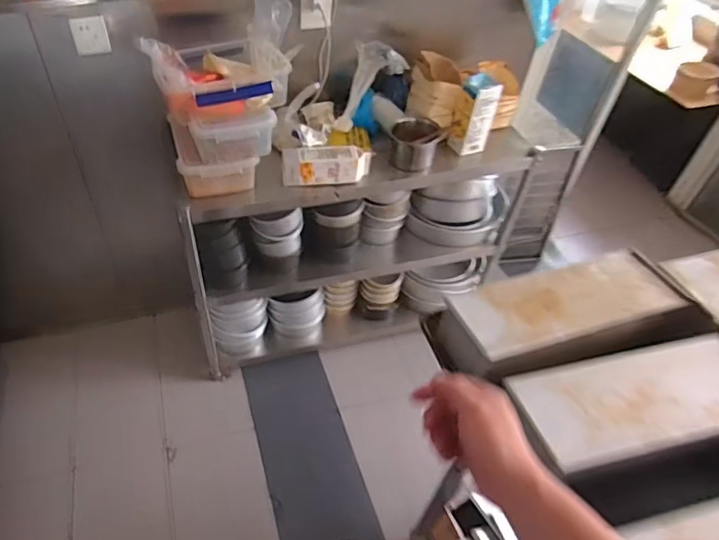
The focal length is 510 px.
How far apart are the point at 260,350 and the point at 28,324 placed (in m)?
0.912

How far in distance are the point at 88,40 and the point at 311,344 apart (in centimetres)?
125.0

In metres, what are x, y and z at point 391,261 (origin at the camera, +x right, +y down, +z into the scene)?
(0.094, -0.030, 1.881)

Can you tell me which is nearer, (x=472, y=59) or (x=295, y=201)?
(x=295, y=201)

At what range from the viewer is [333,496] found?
5.270 feet

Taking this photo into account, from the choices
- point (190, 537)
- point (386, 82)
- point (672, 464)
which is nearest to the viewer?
point (672, 464)

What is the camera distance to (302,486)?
157.3 centimetres

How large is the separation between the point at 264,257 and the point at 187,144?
46.2cm

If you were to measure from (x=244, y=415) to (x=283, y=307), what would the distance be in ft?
1.356

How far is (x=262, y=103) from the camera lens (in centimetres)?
126.0

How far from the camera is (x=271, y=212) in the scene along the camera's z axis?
1508 millimetres

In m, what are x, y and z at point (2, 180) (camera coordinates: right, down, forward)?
(-1.152, -0.293, 1.486)

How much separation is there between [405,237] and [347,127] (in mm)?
483

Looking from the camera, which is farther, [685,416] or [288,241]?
[288,241]

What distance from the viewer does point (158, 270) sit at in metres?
1.923

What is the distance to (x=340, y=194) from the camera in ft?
4.847

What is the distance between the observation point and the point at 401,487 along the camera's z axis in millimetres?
1701

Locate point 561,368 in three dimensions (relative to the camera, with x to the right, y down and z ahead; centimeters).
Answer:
(30.5, 15.5, 86.6)

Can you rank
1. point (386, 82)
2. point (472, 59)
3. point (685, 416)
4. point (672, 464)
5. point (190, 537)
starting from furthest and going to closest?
point (472, 59)
point (386, 82)
point (190, 537)
point (672, 464)
point (685, 416)

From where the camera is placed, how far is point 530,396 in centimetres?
79.6

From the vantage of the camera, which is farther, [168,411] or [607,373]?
[168,411]

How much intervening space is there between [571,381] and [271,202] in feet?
3.075

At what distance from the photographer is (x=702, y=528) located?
68.1 centimetres
